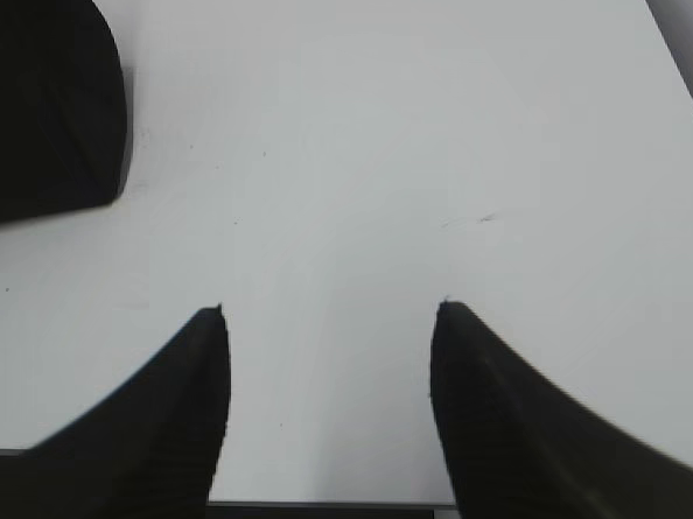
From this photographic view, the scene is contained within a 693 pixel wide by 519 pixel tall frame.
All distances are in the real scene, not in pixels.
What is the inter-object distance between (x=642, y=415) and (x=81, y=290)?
0.352 metres

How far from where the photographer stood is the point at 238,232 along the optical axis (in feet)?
1.320

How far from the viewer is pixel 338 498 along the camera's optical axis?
312mm

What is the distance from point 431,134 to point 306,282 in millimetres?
167

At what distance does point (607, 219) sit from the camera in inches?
16.16

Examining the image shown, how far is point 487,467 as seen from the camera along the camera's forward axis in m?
0.091

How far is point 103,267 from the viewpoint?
0.387 meters

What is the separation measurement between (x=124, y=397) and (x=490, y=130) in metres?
0.421

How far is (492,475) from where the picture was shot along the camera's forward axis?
8.7 cm

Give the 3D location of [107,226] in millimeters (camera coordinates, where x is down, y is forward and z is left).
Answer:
(-23, 404, 169)

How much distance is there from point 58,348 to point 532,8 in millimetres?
499

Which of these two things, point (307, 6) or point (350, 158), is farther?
point (307, 6)

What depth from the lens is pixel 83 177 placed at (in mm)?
386

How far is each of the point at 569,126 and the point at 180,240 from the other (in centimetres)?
31.6

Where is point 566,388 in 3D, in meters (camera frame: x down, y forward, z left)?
(0.076, 0.345, -0.129)

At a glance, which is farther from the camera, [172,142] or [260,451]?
[172,142]

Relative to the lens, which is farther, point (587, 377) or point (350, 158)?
point (350, 158)

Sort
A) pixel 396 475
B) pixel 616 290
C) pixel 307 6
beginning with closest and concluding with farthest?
pixel 396 475, pixel 616 290, pixel 307 6

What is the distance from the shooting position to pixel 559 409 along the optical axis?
0.082m

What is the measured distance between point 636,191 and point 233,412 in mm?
323

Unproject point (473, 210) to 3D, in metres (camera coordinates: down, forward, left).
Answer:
(-0.036, 0.414, -0.091)

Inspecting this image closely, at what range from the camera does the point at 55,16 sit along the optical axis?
33.1cm

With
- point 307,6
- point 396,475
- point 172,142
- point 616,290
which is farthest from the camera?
point 307,6
